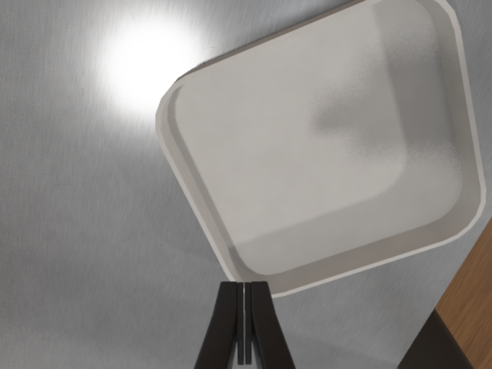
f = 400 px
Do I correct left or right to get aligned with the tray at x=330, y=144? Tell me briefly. It's right for the tray.
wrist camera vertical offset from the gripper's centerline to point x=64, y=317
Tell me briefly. 197 millimetres down in the wrist view.
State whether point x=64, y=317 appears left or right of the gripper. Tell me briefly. Left, that's it.
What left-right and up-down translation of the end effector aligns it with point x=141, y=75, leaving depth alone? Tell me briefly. Shift it 83 millimetres to the left and 54 millimetres up.
